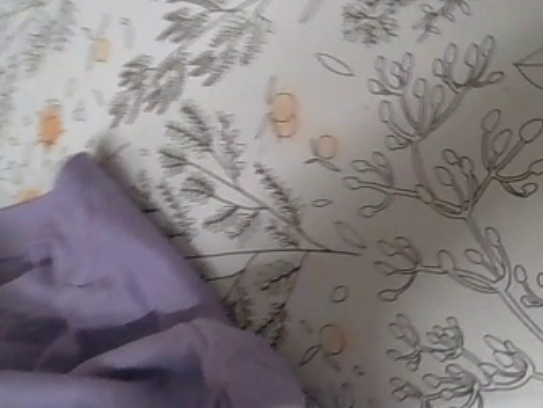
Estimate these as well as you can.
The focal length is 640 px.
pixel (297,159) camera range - 188 mm
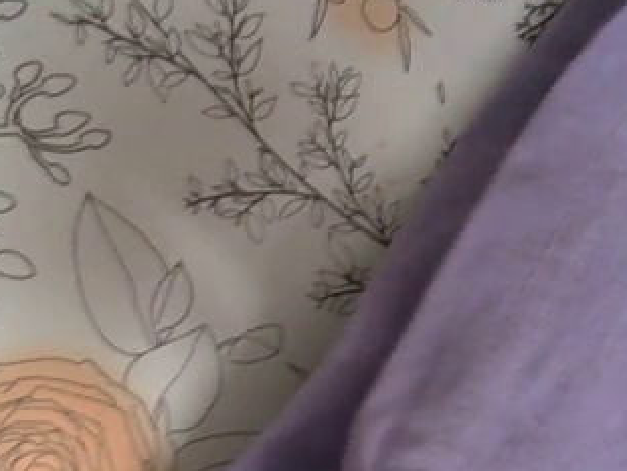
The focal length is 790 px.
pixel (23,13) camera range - 116 mm
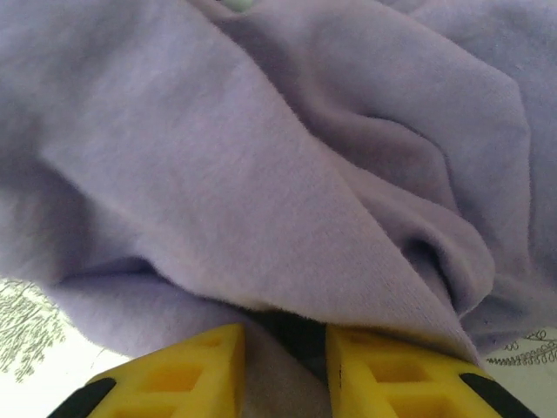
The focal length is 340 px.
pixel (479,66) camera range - 90 mm
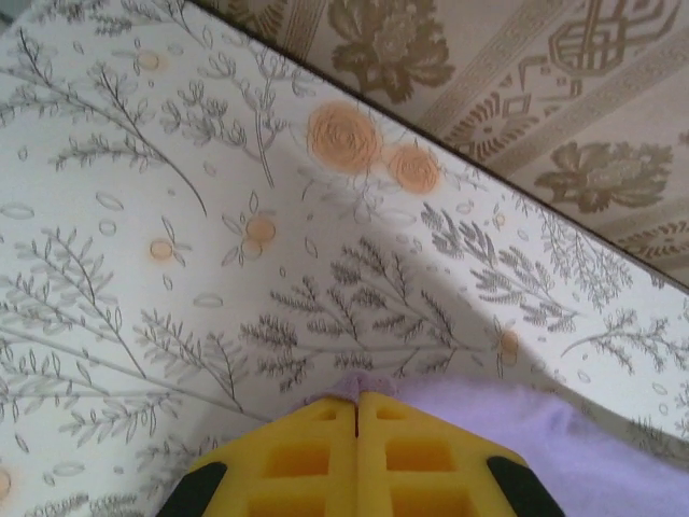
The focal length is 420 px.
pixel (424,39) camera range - 196 mm
